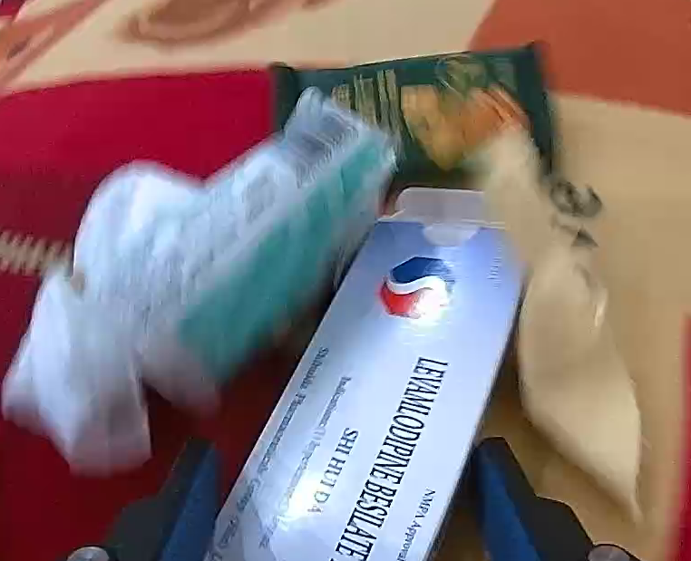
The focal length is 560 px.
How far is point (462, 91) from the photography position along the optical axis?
0.628ft

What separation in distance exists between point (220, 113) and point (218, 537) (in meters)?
0.183

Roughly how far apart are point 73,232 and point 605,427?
198 mm

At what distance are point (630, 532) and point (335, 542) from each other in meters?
0.068

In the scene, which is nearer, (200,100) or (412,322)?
(412,322)

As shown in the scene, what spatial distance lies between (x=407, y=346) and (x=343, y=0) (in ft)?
0.778

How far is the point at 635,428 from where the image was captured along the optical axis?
11.0cm

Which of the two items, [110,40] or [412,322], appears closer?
[412,322]

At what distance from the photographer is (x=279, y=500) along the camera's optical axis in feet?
0.351

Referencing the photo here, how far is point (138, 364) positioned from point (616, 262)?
5.24 inches

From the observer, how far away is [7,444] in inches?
5.86

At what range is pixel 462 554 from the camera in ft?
0.368

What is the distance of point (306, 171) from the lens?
0.130 m

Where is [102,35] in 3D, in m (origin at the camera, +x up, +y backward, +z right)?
(0.172, -0.337, -0.167)

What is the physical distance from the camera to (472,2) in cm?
26.0

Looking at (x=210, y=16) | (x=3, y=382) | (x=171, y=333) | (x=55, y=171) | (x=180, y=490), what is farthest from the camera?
(x=210, y=16)

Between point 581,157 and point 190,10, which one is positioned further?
point 190,10

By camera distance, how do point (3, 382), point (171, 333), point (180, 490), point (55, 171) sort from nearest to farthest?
point (180, 490), point (171, 333), point (3, 382), point (55, 171)

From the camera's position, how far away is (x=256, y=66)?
25.4cm

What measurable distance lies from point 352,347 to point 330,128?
5.4cm

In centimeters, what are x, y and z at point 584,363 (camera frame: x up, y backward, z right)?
(-1.8, -11.8, 5.4)

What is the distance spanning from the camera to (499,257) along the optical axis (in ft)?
0.431

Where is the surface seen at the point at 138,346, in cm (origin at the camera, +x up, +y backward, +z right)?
(-1.5, -12.1, -4.7)
